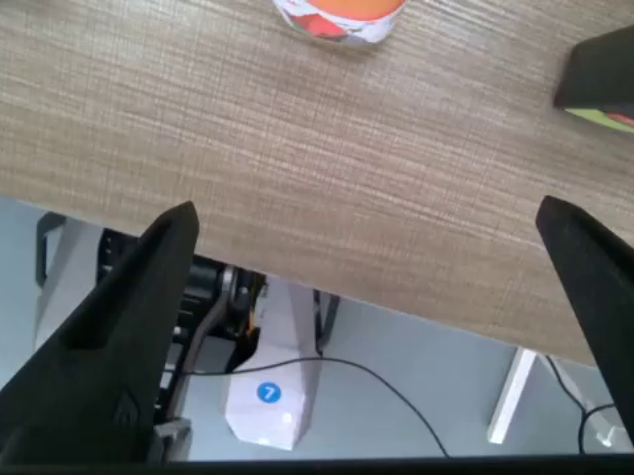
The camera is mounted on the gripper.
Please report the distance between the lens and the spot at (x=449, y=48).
About 22.4 centimetres.

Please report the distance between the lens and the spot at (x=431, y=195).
About 24.4 centimetres.

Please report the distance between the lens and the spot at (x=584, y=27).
About 21.8 centimetres.

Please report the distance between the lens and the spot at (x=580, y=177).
About 23.8 centimetres.

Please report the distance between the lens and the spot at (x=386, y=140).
About 23.7 centimetres.

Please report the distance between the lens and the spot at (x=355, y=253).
About 25.4 centimetres.

